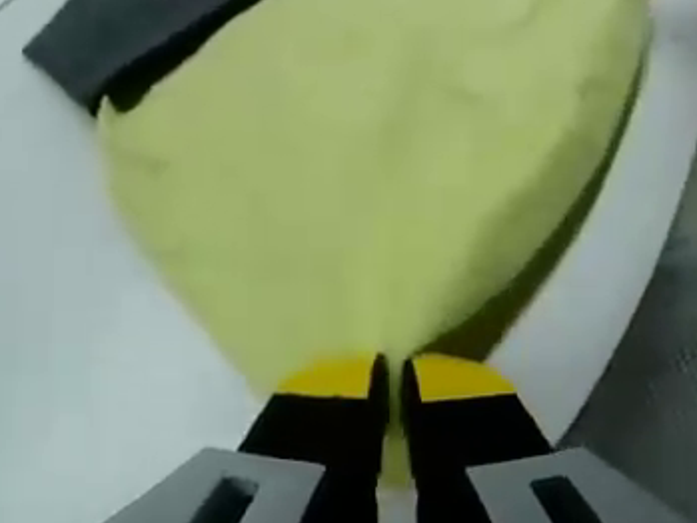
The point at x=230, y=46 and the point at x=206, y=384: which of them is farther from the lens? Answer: the point at x=230, y=46
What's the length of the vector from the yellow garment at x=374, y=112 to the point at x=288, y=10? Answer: roughly 0.099 metres
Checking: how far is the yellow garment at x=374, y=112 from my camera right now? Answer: roughly 0.199 metres
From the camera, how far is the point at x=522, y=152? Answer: roughly 0.170 metres
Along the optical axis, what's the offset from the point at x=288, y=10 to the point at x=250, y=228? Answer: roughly -0.043 metres
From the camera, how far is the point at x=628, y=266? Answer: roughly 0.172 metres
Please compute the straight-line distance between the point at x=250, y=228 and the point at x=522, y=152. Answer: roughly 0.124 metres
